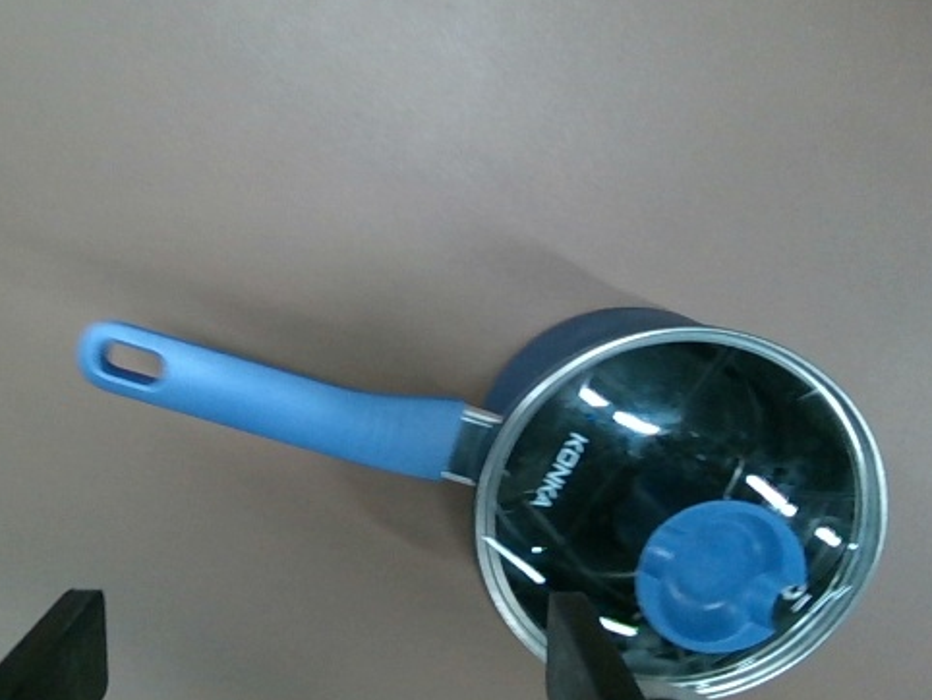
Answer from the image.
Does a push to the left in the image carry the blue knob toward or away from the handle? toward
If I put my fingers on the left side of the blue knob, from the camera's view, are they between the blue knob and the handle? yes
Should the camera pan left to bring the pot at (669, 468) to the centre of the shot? no
